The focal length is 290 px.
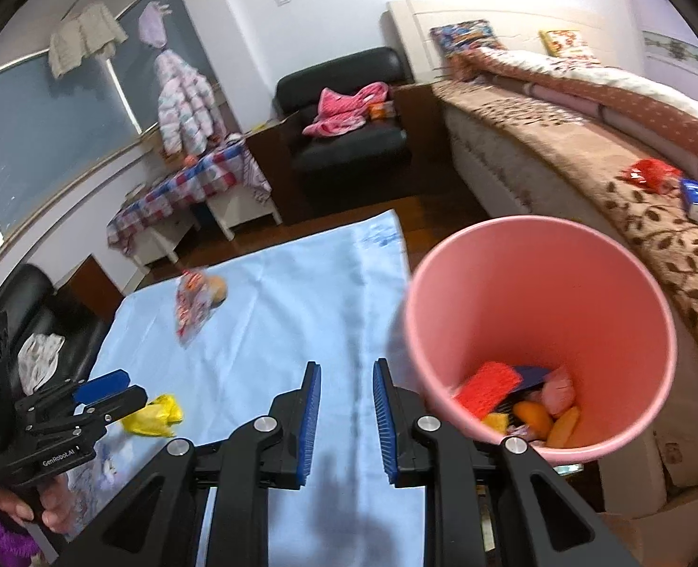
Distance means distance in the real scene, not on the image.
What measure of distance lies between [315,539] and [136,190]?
240.5cm

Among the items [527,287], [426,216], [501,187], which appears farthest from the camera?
[426,216]

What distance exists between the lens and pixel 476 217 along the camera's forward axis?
113.6 cm

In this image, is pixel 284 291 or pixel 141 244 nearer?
pixel 284 291

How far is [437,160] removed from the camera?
4.102 ft

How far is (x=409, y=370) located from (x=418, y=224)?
1.107 metres

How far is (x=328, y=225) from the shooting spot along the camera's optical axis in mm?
1445

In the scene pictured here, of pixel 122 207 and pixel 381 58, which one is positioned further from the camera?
pixel 122 207

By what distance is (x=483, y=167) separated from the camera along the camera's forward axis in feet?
2.854

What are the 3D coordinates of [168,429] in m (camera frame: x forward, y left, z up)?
(0.219, 0.178, -0.142)

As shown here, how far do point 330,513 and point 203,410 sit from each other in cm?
16.3

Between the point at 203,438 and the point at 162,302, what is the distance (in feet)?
0.914

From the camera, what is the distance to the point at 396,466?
6.6 centimetres

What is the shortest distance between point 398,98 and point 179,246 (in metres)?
1.900

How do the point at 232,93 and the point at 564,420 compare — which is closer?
the point at 564,420

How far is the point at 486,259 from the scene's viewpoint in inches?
10.26

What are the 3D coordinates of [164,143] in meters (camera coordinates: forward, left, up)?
(1.354, 1.111, 0.861)

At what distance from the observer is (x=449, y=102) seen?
0.940 metres

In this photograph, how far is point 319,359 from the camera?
247 millimetres

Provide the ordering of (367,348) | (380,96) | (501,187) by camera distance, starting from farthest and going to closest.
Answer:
1. (380,96)
2. (501,187)
3. (367,348)

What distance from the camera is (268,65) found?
4.974ft

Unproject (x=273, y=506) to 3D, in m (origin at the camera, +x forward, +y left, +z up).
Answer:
(0.157, 0.054, -0.158)

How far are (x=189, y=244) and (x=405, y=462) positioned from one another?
2283 mm
